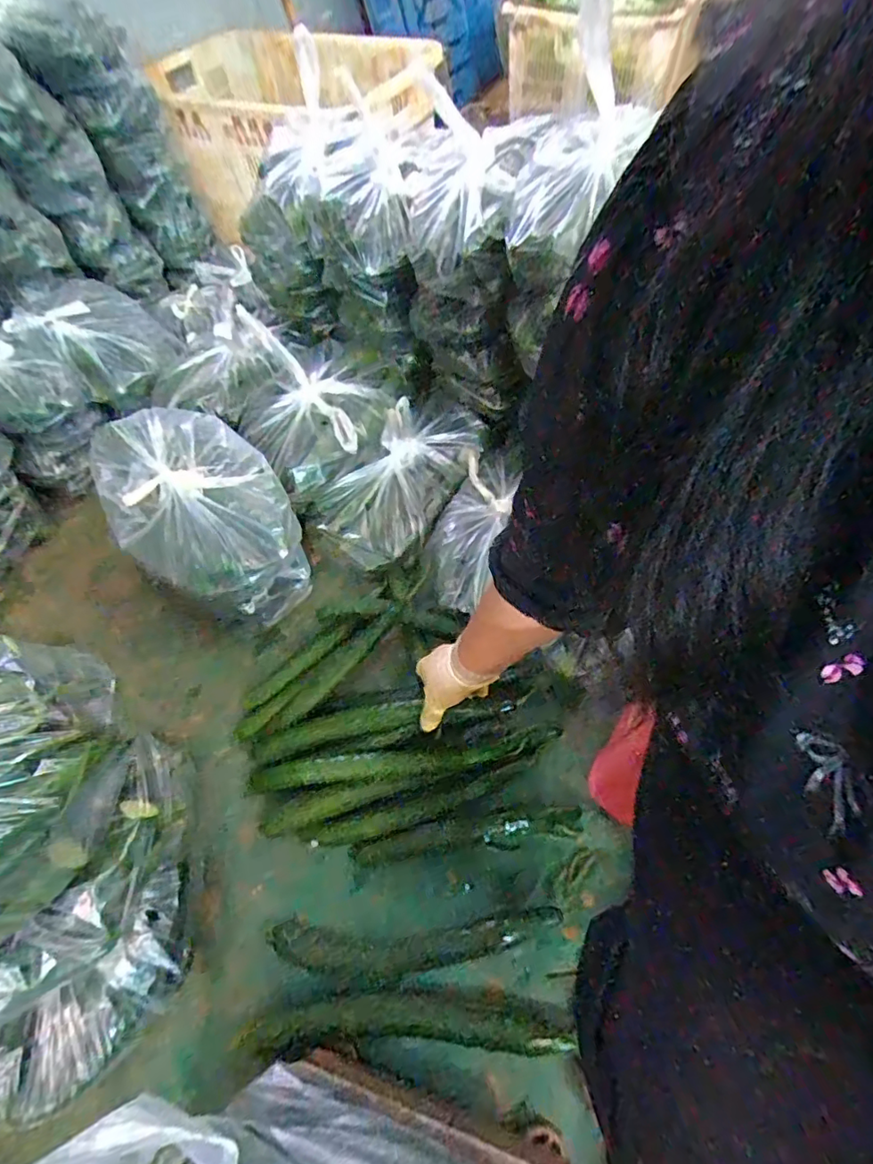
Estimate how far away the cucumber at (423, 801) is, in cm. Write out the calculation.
Opposite edges: (304, 839), (533, 755)
Physical size ≈ 30.7 cm
Size in the image = sqrt((533 - 304)^2 + (839 - 755)^2) = 244 px
Focal length ≈ 540 px
Depth = focal length * physical size / size in the image = 540 * 30.7 / 244 = 67.9 cm
